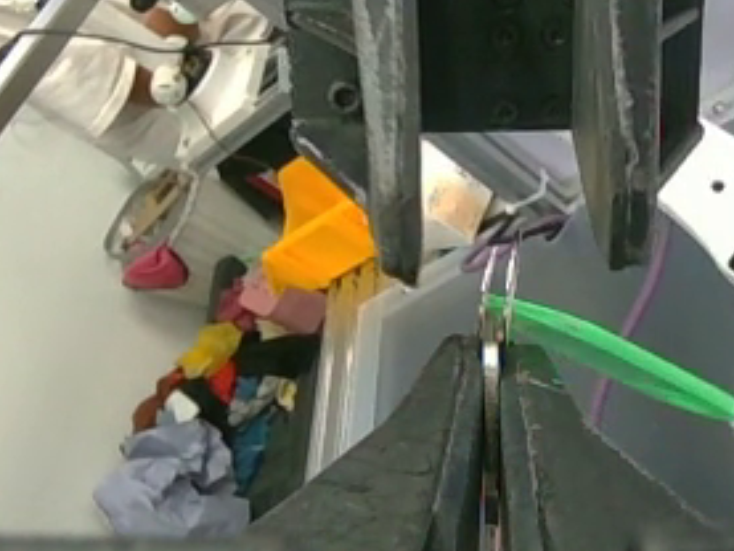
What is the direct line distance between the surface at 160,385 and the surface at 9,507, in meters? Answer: ~0.464 m
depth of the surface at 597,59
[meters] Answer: ~0.150 m
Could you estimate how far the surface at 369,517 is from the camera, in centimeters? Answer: ~8.4 cm
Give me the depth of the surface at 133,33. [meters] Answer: ~1.406 m
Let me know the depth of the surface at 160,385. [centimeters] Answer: ~266.2 cm
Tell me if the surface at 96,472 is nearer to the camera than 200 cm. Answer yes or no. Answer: no
